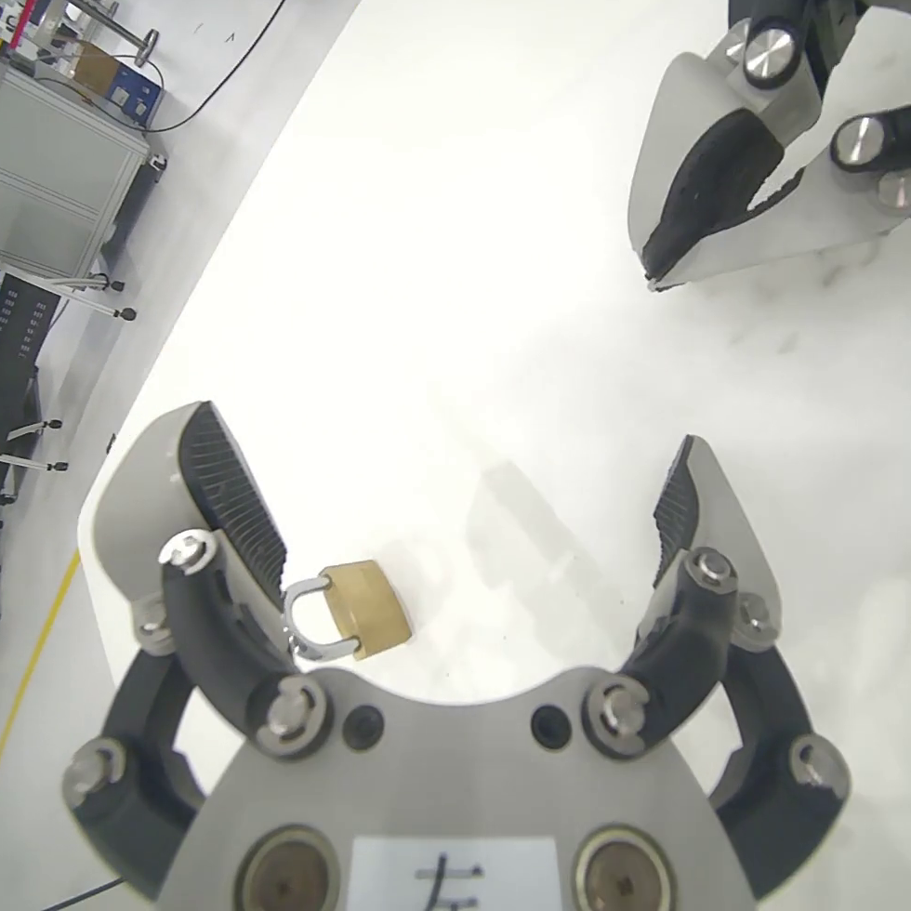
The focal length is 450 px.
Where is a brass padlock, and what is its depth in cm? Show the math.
Pixel: (363, 605)
Edge pixels: (324, 568), (358, 658)
Span in the image = √((358 − 324)² + (658 − 568)²) = 96 px
Physical span ≈ 4.3 cm
Distance = focal length × physical span / span in the image = 450 × 4.3 / 96 = 20.2 cm
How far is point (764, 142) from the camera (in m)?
0.094
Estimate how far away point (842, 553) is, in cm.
13.9
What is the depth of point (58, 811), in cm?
204.8
